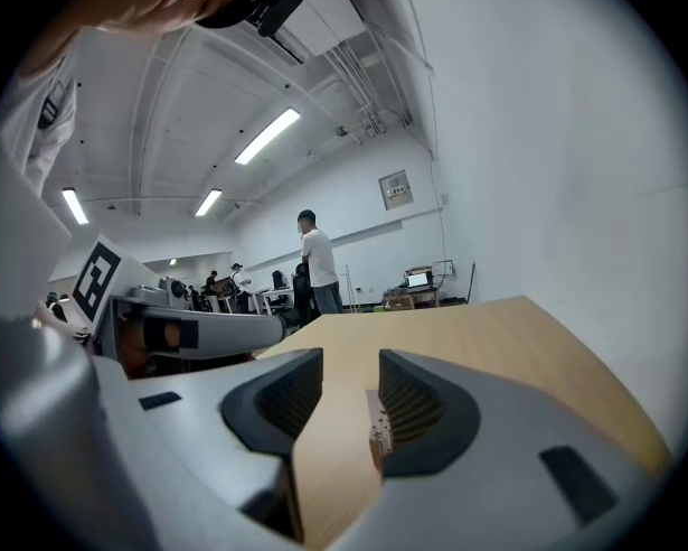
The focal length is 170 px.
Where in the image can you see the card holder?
(375, 420)

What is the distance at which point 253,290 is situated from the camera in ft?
15.657

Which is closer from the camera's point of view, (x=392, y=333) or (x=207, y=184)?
(x=392, y=333)

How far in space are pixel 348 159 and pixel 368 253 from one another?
1.688 metres

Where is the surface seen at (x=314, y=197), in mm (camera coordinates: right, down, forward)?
(-558, -1483, 3026)

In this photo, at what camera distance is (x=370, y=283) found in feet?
9.961

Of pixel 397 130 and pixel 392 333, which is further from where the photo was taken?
pixel 397 130

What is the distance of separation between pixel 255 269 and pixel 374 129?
4.389 meters

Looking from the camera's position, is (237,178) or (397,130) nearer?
(397,130)

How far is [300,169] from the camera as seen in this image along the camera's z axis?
300.8 centimetres

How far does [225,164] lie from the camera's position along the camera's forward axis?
7.877ft

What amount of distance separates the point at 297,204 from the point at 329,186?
832 millimetres

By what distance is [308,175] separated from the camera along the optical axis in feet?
9.773

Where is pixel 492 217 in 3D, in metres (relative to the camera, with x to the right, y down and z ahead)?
(0.788, -0.301, 0.694)

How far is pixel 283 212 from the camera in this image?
3.470m

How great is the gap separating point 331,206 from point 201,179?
2.812m

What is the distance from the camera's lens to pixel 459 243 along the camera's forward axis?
1893mm

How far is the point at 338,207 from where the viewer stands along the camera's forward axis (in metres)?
2.868
